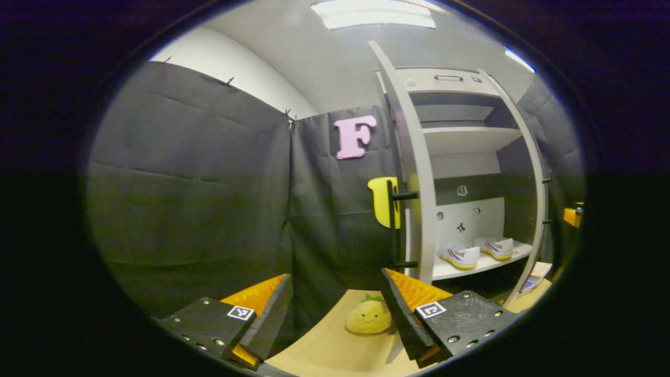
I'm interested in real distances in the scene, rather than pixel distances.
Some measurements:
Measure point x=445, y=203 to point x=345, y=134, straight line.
about 863 mm

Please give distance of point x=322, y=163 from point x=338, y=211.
about 406 mm

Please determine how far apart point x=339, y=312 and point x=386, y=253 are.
about 497 mm

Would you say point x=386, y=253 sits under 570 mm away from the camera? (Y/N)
N

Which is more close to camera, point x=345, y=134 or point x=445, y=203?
point x=445, y=203

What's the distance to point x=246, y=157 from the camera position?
about 859 mm

